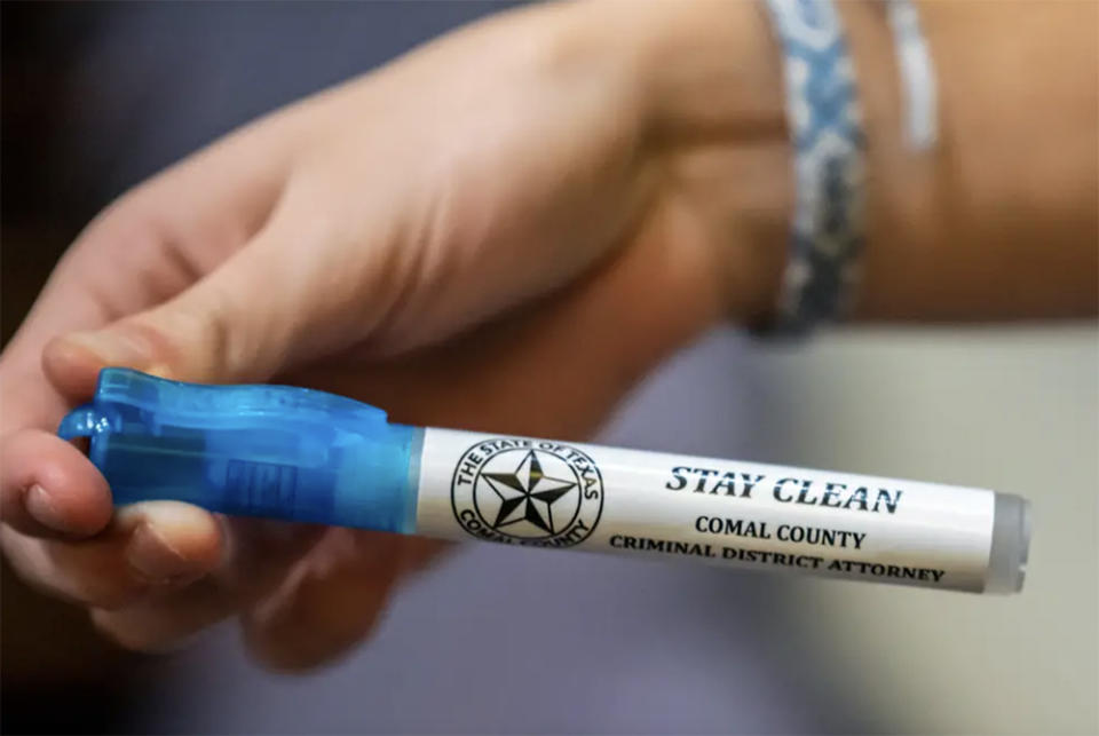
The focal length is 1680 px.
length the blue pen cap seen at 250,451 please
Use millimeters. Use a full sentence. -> The maximum extent of the blue pen cap seen at 250,451 is roughly 48 millimeters.
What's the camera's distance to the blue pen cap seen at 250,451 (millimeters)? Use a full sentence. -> Looking through the camera, the blue pen cap seen at 250,451 is about 226 millimeters away.
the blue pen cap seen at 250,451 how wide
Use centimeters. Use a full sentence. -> The physical width of the blue pen cap seen at 250,451 comes out to 1.7 centimeters.
